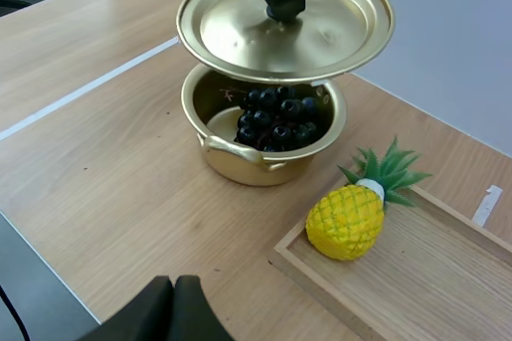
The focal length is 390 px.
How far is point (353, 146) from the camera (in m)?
0.45
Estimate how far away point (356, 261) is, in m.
0.35
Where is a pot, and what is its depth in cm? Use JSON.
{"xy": [213, 114], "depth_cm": 44.8}
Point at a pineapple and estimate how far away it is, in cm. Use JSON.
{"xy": [343, 226], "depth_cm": 30.9}
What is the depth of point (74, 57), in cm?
52.0
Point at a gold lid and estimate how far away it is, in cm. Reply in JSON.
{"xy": [343, 29], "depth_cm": 30.2}
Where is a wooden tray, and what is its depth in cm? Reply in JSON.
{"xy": [438, 297], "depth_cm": 33.4}
